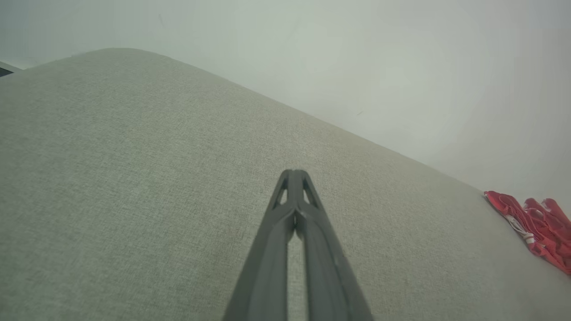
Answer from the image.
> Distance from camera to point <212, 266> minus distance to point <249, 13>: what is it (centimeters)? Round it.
-35 cm
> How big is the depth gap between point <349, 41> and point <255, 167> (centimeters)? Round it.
29 cm
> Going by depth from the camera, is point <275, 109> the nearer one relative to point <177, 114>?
No
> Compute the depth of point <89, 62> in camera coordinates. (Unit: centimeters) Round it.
31 cm
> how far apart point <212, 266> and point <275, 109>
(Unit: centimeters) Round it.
29 cm
